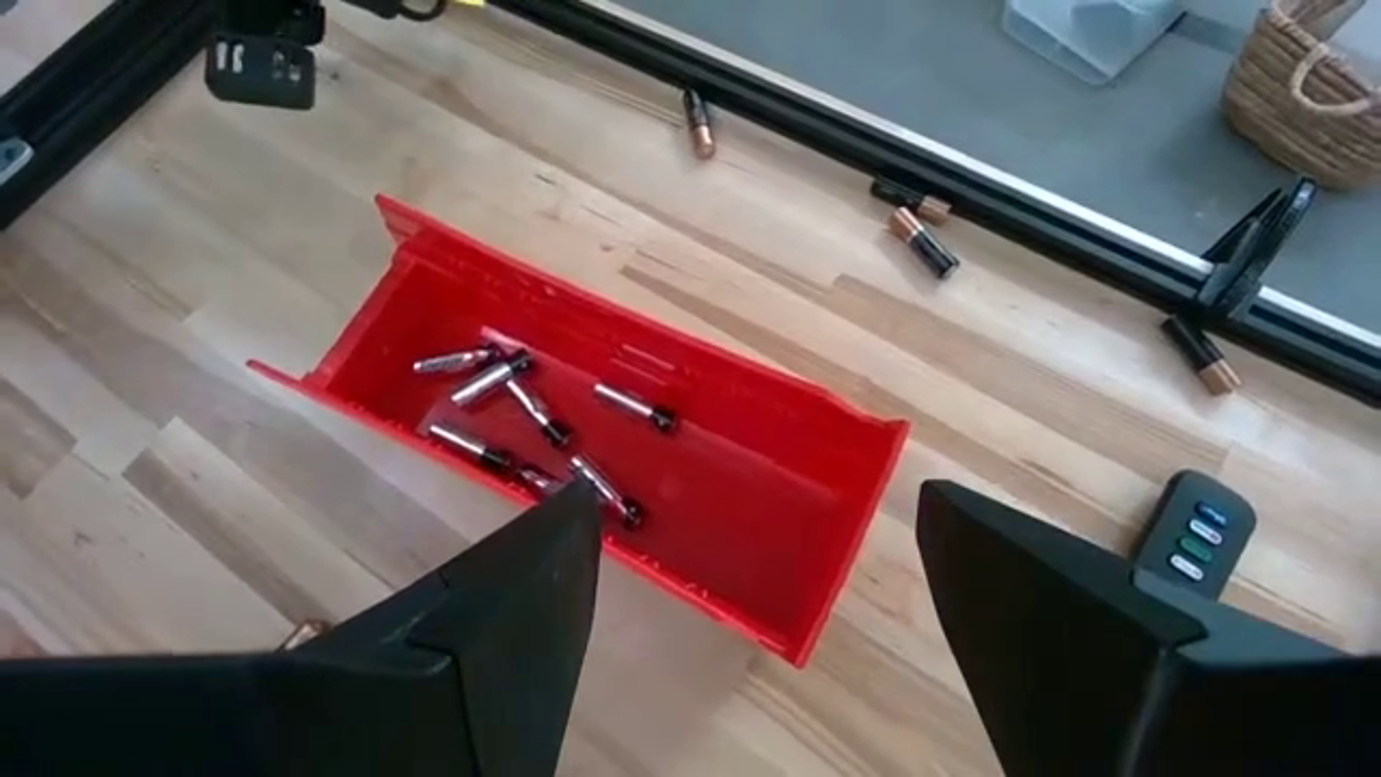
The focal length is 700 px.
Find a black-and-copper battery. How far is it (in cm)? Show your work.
Position in the image: (913, 234)
Edges: (893, 213), (952, 273)
Size in pixels = √((952 - 893)² + (273 - 213)²) = 84 px
Physical size ≈ 5.1 cm
Depth = focal length · physical size / size in pixels = 700 · 5.1 / 84 = 42.5 cm
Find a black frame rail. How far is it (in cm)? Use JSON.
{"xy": [1287, 335], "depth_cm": 36.6}
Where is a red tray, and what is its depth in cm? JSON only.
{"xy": [760, 484], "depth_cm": 37.6}
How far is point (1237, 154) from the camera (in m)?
1.401
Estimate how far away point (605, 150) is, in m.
0.470
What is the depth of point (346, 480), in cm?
40.1
